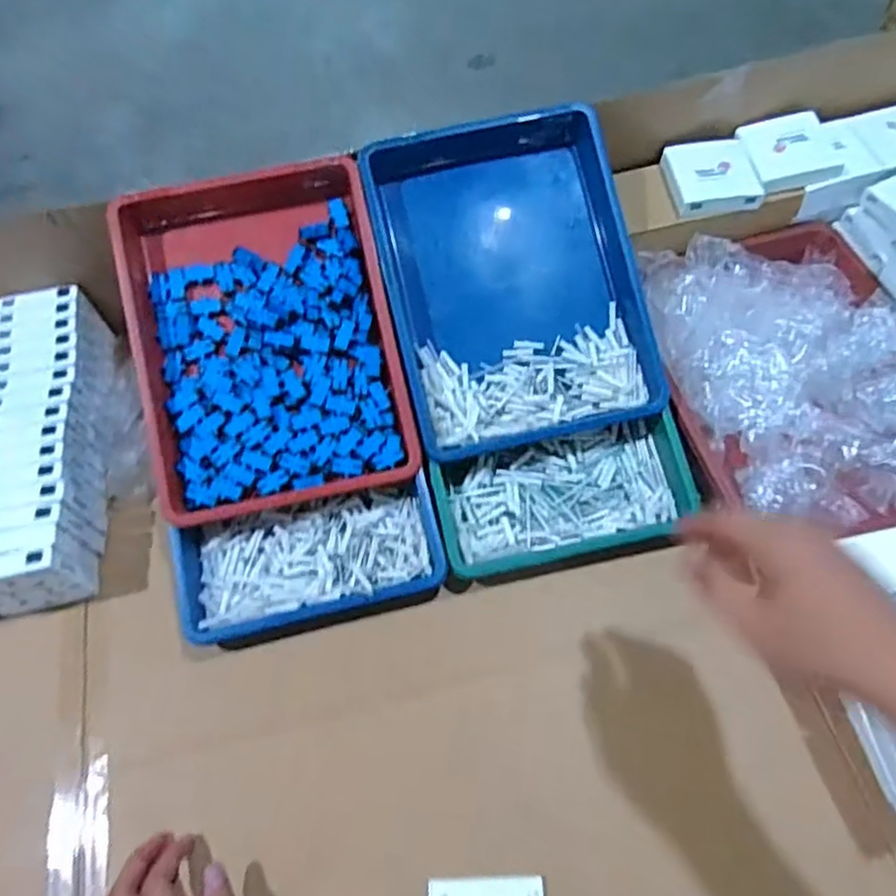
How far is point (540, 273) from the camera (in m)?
0.62
